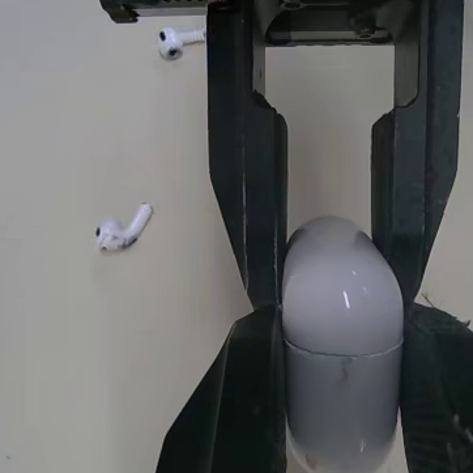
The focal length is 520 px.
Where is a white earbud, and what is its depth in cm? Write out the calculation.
Location: (110, 235)
Endpoints: (97, 242), (150, 218)
Span in the image = √((150 − 97)² + (242 − 218)²) = 58 px
Actual span ≈ 2.7 cm
Distance = focal length × actual span ÷ span in the image = 520 × 2.7 ÷ 58 = 24.2 cm
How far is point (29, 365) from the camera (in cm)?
22.9
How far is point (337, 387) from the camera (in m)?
0.079
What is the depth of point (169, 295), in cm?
23.4
